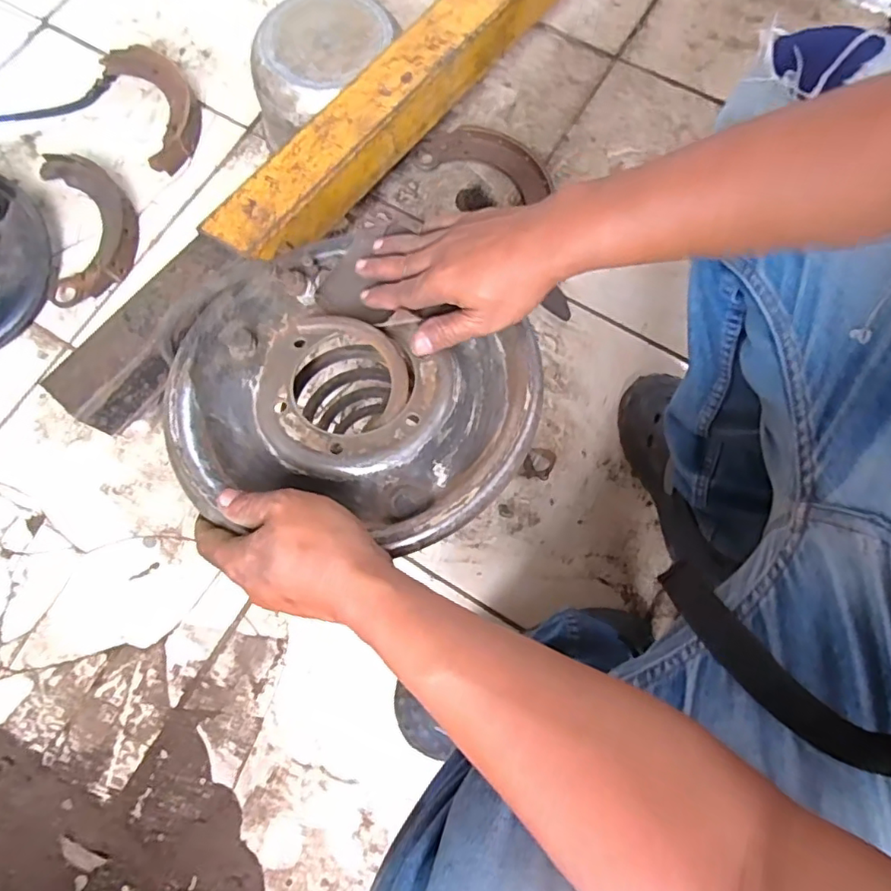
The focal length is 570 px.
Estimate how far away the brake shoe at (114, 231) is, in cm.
78.3
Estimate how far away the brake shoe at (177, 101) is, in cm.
83.8
